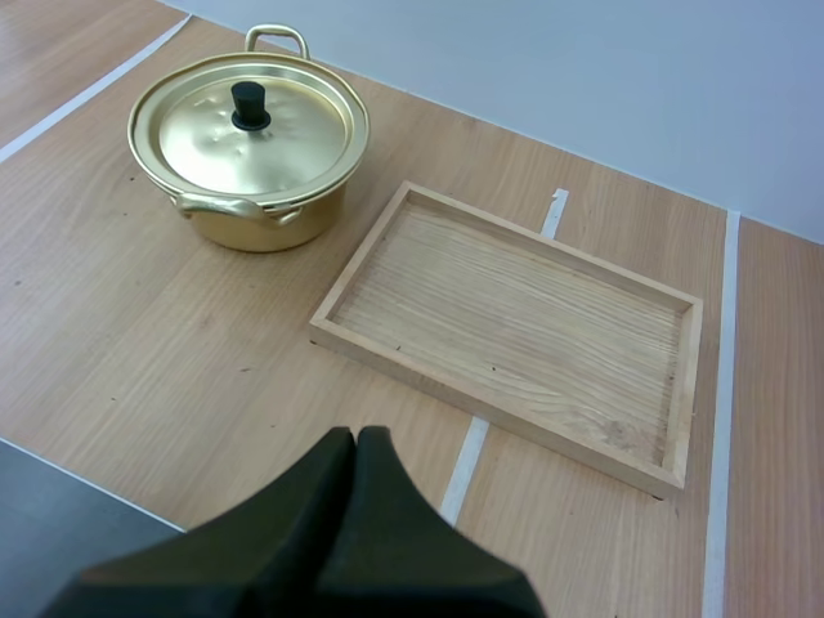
[request] Guess the length of the wooden tray. Answer in inches. Return JSON.
[reply] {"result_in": 10.2}
[request] Find the depth of the golden pot. Answer in inches. Return JSON.
[reply] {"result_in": 13.6}
[request] Checking: how far is the black knob from my camera right now? Answer in inches. Return JSON.
[reply] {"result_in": 13.3}
